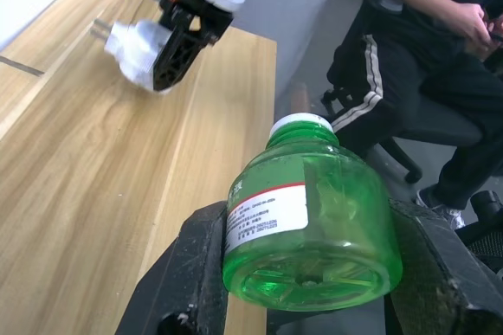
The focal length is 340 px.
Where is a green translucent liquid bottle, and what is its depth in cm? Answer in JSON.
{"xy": [310, 241], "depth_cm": 6.8}
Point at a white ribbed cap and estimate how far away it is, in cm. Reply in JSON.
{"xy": [299, 116], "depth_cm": 10.6}
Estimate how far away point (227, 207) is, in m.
0.088
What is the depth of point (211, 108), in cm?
39.8
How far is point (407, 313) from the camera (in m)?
0.075
